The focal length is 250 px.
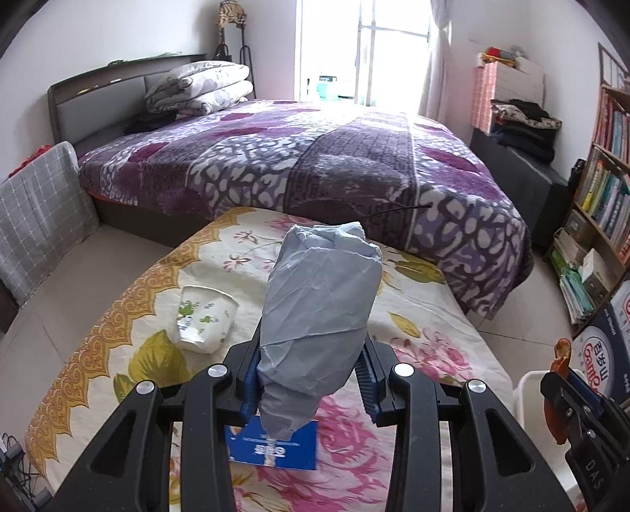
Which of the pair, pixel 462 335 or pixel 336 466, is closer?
pixel 336 466

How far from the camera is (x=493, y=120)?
1224 millimetres

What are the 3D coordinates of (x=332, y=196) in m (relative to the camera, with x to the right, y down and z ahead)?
(0.034, -0.116, 0.480)

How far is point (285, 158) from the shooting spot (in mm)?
529

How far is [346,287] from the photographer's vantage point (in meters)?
0.085

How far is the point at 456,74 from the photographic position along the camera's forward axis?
59.25 inches

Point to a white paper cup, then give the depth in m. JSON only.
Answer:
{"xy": [206, 319], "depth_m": 0.272}

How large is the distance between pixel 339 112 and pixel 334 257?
133.4 cm

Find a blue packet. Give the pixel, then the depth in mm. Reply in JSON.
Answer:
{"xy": [294, 452], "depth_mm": 179}

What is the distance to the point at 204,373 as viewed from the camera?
0.070 m

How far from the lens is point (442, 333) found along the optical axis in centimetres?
31.3

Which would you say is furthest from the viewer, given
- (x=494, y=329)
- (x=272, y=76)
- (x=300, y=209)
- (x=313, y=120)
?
(x=272, y=76)

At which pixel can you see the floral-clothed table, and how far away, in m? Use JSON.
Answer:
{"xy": [421, 319], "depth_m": 0.321}

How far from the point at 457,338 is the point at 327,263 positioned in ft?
1.079

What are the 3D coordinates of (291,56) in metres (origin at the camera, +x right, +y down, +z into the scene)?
(-0.227, -1.999, 1.894)

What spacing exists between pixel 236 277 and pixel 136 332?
17.9cm

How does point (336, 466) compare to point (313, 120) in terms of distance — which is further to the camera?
point (313, 120)

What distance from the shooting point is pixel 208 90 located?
1.240m

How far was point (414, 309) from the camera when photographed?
0.334 m

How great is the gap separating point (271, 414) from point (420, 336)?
27.7 cm
